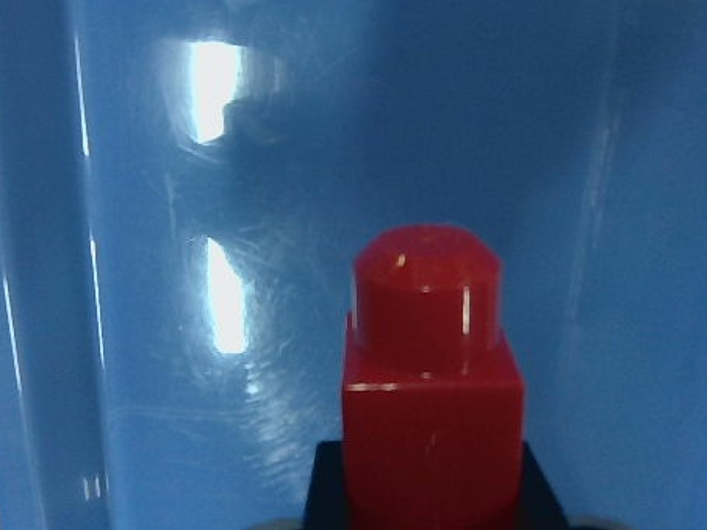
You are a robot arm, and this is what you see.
1. Between the point at (x=368, y=433) and the red block at (x=426, y=451), how far is it? Tell me briefly.
Looks like 0.4 inches.
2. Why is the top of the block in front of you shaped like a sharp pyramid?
It isn't a sharp pyramid; the top of the block is rounded.
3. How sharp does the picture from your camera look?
Somewhat soft and blurry
4. please estimate depth for the point at (x=368, y=433)
Answer in a sentence.
Its depth is about 5.3 inches.
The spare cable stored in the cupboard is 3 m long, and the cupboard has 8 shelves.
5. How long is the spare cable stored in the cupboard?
The spare cable is 3 m long.
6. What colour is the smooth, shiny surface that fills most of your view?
Blue
